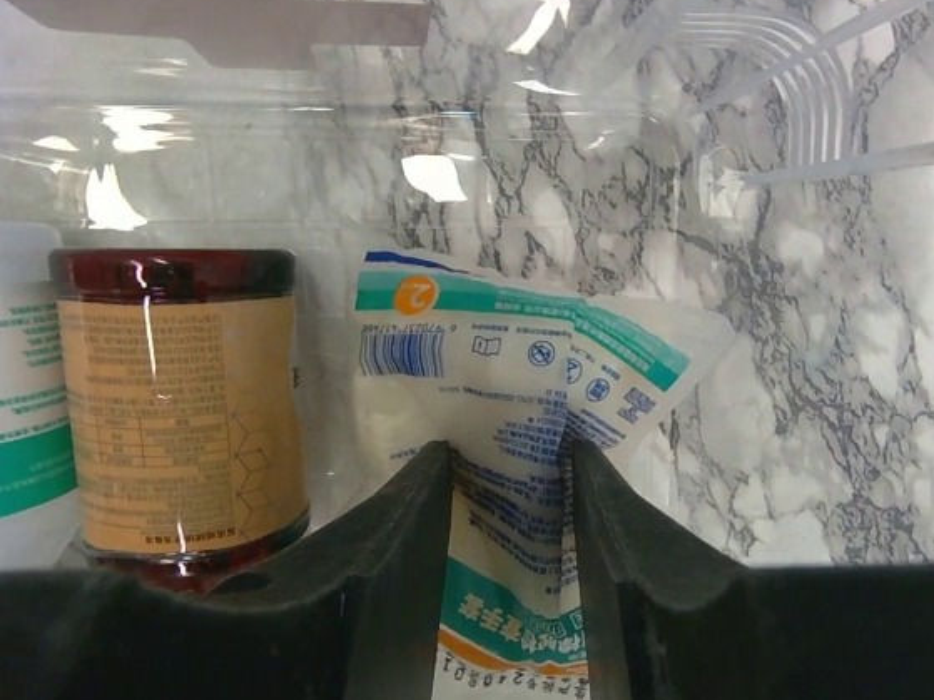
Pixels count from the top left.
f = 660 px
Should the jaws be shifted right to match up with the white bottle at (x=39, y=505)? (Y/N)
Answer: N
